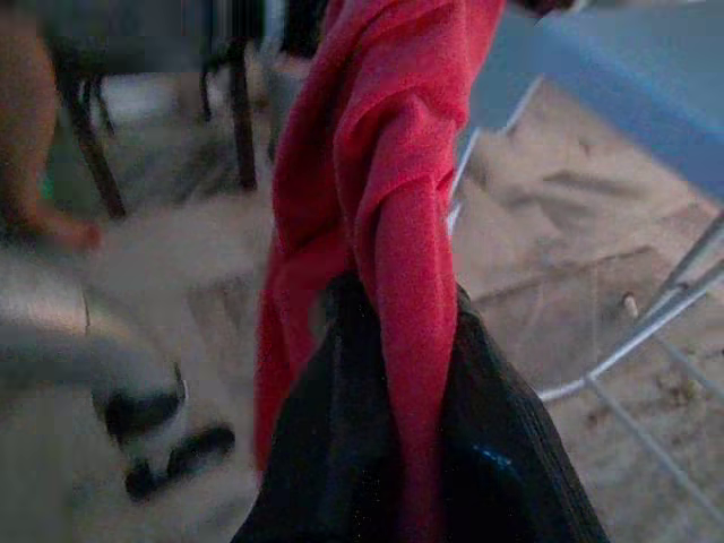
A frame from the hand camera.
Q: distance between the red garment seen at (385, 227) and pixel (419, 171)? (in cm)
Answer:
Around 1.0 centimeters, point to point.
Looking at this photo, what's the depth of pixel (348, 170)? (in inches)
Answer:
3.0 inches.
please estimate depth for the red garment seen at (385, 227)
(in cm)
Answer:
Roughly 6.5 centimeters from the viewpoint.
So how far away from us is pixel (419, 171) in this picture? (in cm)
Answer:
I'd say 6.7 centimeters.
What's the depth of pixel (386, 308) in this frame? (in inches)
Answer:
Roughly 2.5 inches.
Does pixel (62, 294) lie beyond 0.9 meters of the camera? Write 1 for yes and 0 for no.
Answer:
0
